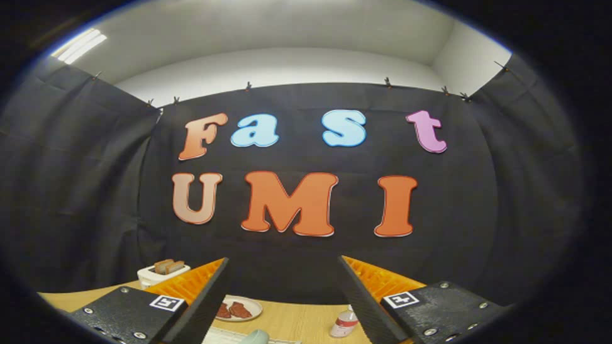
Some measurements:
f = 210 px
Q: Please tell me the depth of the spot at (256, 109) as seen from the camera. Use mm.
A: 833
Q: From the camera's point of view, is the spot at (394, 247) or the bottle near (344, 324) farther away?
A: spot at (394, 247)
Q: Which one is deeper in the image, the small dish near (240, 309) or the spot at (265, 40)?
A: spot at (265, 40)
